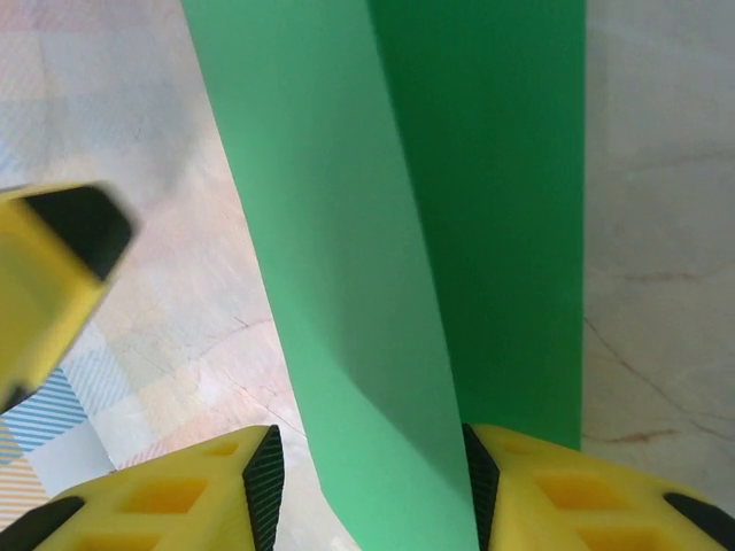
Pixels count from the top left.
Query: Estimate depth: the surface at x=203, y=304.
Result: The surface at x=203, y=304 sits about 0.185 m away.
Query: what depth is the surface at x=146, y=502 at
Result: Looks like 0.068 m.
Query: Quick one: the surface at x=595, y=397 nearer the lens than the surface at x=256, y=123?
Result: yes
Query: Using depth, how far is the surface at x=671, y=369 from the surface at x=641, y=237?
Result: The distance is about 0.022 m.
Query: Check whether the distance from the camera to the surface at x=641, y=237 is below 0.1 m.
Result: yes
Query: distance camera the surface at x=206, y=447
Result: The surface at x=206, y=447 sits about 0.079 m away.
